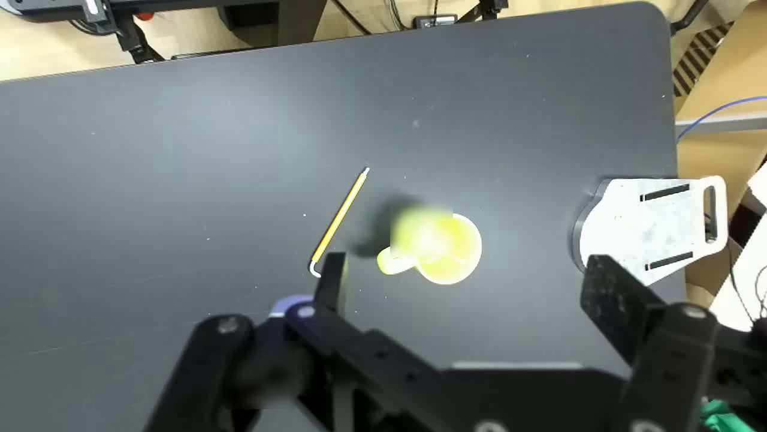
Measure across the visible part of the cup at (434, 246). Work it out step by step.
Physical size ≈ 11.7 cm
Opposite edges: (391, 238), (480, 255)
Size in the image = sqrt((480 - 391)^2 + (255 - 238)^2) = 91 px
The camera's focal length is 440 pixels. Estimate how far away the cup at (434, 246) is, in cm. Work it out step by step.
Depth = focal length * physical size / size in the image = 440 * 11.7 / 91 = 56.6 cm
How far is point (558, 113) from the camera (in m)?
0.648
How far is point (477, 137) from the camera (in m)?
0.621
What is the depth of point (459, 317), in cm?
64.9
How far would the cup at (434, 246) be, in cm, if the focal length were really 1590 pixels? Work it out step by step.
Depth = focal length * physical size / size in the image = 1590 * 11.7 / 91 = 204.4 cm
